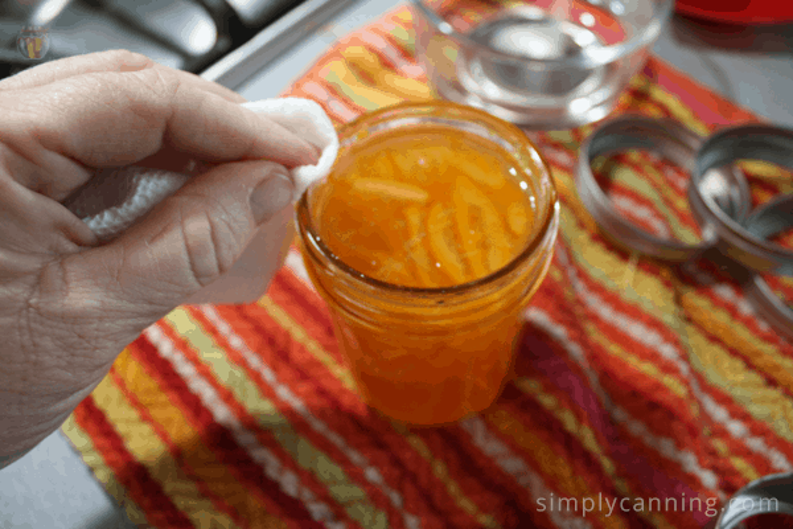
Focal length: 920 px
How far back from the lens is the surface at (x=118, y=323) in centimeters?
About 23.8 cm
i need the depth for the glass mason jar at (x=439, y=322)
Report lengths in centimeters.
About 25.3 cm
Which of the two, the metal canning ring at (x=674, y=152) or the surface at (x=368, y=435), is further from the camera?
The metal canning ring at (x=674, y=152)
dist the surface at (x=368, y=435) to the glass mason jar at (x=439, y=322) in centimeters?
About 7.3 cm
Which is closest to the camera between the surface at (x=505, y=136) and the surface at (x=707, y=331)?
The surface at (x=505, y=136)
